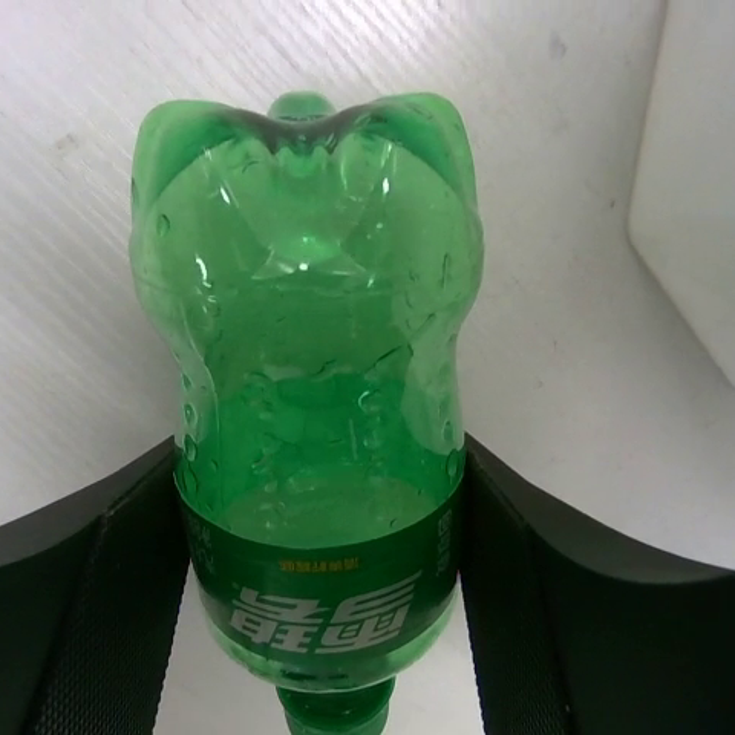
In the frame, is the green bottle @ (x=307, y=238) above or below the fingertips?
above
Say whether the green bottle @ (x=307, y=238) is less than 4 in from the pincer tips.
yep
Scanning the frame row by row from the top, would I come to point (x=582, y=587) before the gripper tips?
nope
